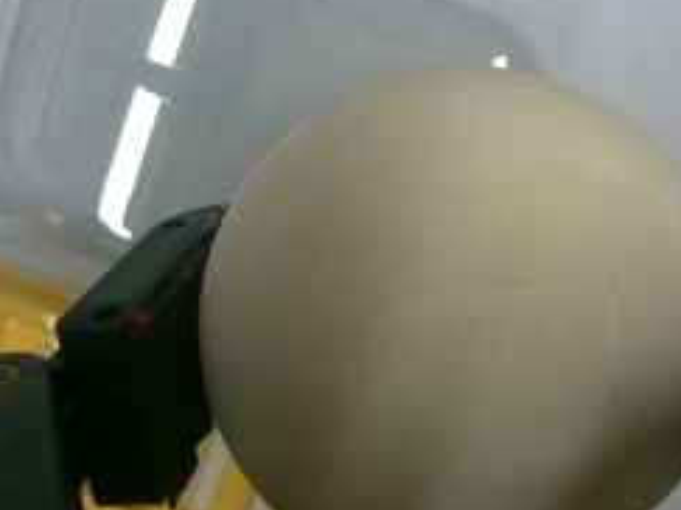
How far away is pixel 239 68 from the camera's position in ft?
0.531

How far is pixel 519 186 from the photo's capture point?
56mm

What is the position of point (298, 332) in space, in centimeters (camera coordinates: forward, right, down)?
(6.1, -0.4, 0.8)

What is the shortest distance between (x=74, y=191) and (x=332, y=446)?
13.9 cm

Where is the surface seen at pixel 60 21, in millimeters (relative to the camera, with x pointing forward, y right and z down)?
(164, -74, -62)

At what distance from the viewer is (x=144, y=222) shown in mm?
175

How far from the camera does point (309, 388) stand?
0.062 m

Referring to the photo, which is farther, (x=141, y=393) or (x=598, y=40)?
(x=598, y=40)

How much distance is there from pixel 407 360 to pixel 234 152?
0.120 meters

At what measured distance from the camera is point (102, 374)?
6.7 centimetres

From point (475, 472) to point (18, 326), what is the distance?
12.5cm

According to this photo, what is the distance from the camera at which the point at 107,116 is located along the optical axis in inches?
6.66

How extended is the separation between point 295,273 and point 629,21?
0.133 meters

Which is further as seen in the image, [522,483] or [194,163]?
[194,163]

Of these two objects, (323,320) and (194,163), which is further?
(194,163)

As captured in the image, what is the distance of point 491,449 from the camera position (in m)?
0.060

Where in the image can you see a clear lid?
[219, 74]

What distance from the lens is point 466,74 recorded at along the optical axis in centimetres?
6.3
